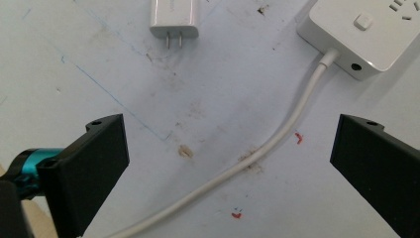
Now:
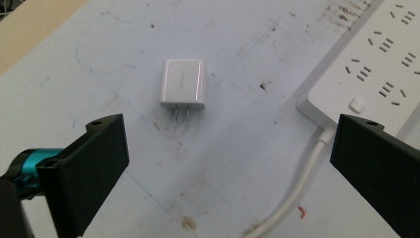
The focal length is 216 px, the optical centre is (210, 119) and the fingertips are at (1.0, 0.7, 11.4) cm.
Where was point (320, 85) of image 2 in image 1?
[323, 2]
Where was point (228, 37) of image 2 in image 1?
out of view
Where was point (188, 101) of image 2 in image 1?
[180, 24]
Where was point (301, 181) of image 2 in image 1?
[299, 107]
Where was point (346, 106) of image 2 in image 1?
[351, 23]
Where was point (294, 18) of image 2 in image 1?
out of view
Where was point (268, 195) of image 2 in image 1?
[265, 123]
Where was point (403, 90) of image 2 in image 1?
[417, 3]
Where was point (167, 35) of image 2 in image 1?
out of view
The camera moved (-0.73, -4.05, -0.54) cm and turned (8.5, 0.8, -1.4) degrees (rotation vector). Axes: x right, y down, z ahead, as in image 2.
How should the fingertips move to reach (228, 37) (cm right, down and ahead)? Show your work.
Same point in image 1: out of view, so can't triangulate
Estimated depth ~ 26.1 cm
Right of the camera = (x - centre x) * depth / focal length = (228 - 210) * 26.1 / 216 = 2.2 cm
Down from the camera = (y - centre y) * depth / focal length = (37 - 119) * 26.1 / 216 = -9.9 cm
Offset = (right, down, depth) - fingertips = (2.2, -9.9, 26.1) - (1.0, 0.7, 11.4) = (1.2, -10.6, 14.7) cm
Between the fingers? no
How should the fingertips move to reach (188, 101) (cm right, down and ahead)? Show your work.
Same point in image 1: (180, 24)
Lens distortion: small
Without the rotation = (180, 24) rotated by (-8.5, -0.8, 1.4) degrees = (180, 59)
Parallax in y = 59 - 101 = -42 px
Pixels from centre = 59 - 119 = -60 px
Depth = (focal length * move down - pixels from centre * move ahead) / parallax = (216 * (-4.05) - (-60) * (-0.54)) / (-42) = (-874.8 - 32.4) / (-42) = -907.2 / (-42) = 21.6 cm
Right of the camera = (x - centre x) * depth / focal length = (188 - 210) * 21.6 / 216 = -2.2 cm
Down from the camera = (y - centre y) * depth / focal length = (101 - 119) * 21.6 / 216 = -1.8 cm
Offset = (right, down, depth) - fingertips = (-2.2, -1.8, 21.6) - (1.0, 0.7, 11.4) = (-3.2, -2.5, 10.2) cm
Between the fingers? no
